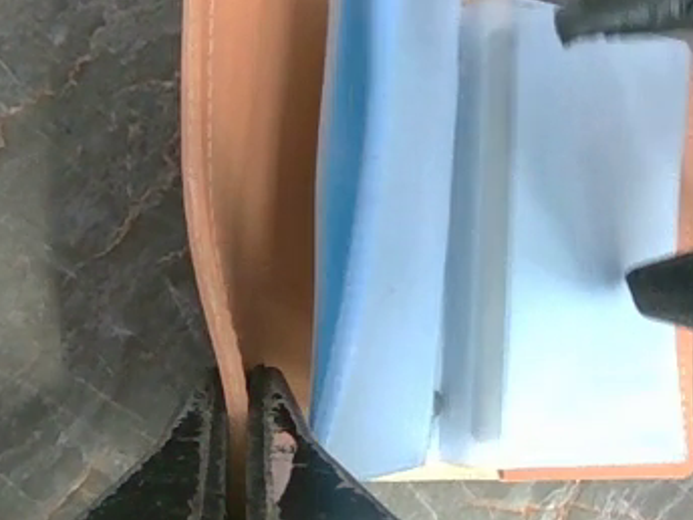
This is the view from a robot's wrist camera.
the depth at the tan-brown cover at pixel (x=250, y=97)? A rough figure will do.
5 inches.
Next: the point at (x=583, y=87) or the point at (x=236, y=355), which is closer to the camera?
The point at (x=236, y=355) sits closer.
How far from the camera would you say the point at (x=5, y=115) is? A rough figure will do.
It's roughly 6 inches from the lens.
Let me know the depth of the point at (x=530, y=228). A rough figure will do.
7 inches or so.
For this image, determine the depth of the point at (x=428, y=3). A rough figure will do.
Depth: 5 inches.
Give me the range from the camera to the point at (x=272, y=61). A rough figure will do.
Somewhere near 5 inches.
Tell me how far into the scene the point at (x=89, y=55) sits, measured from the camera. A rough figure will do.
That's 6 inches.
